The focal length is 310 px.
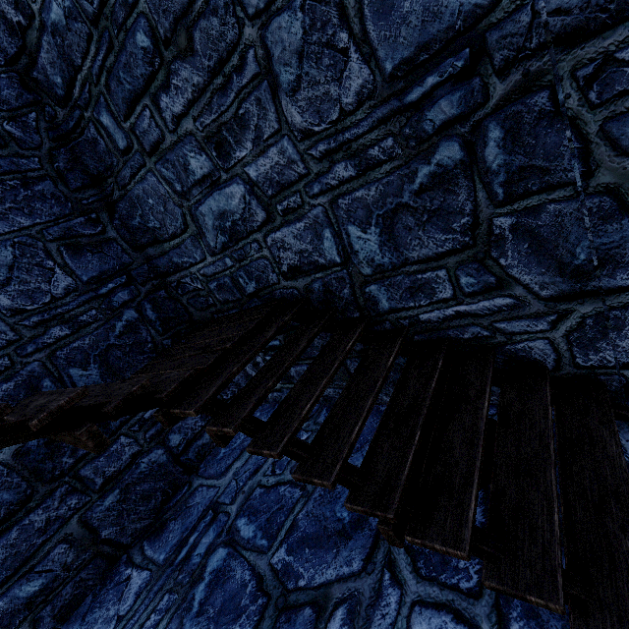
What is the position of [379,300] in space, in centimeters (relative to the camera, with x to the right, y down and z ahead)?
(64, -14, 310)

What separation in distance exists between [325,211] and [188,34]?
5.99 ft

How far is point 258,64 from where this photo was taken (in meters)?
2.47

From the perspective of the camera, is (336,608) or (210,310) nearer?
(336,608)

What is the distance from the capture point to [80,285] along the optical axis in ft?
12.9

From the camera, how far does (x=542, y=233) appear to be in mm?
2160

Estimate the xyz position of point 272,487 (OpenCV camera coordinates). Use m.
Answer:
(-0.47, 1.97, 3.57)

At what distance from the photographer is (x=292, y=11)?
2.18 m

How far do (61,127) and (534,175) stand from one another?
516 cm

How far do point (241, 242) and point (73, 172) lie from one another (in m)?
2.52

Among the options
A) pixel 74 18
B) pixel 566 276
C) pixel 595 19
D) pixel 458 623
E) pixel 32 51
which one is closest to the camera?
pixel 595 19

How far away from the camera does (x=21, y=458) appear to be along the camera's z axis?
10.8 ft

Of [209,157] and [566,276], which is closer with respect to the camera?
[566,276]

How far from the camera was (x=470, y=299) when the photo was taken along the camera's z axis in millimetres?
2650

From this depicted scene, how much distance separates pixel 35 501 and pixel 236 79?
15.1 feet

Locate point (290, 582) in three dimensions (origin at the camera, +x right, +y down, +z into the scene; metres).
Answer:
(-0.20, 2.19, 2.57)

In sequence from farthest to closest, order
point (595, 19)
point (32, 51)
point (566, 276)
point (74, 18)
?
1. point (32, 51)
2. point (74, 18)
3. point (566, 276)
4. point (595, 19)

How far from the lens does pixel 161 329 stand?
4598mm

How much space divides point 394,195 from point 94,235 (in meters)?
3.92

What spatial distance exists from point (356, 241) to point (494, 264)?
3.75 feet

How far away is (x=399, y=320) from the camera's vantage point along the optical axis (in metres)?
3.12

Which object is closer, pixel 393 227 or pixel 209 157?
pixel 393 227

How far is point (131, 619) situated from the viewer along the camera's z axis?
2973 millimetres
